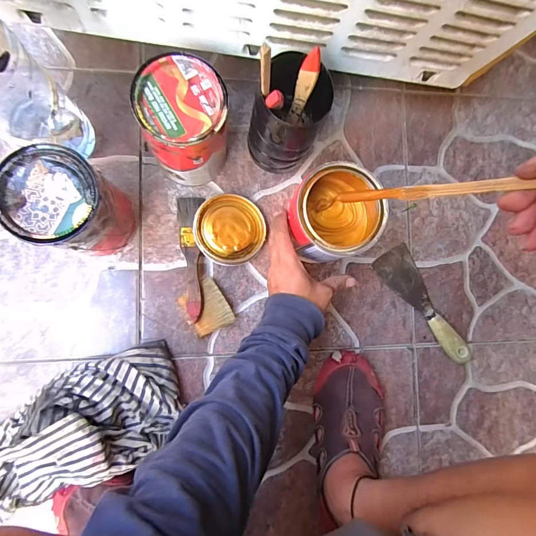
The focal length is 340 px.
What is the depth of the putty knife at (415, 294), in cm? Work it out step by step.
Edge pixels: (390, 248), (462, 364)
Physical span across the view ~ 20.4 cm
Span in the image = sqrt((462 - 390)**2 + (364 - 248)**2) = 137 px
Depth = focal length * physical span / span in the image = 340 * 20.4 / 137 = 50.6 cm
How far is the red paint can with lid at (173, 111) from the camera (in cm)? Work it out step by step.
Edge pixels: (182, 52), (182, 184)
Physical span across the view ~ 16.3 cm
Span in the image = 184 - 52 = 132 px
Depth = focal length * physical span / span in the image = 340 * 16.3 / 132 = 42.0 cm
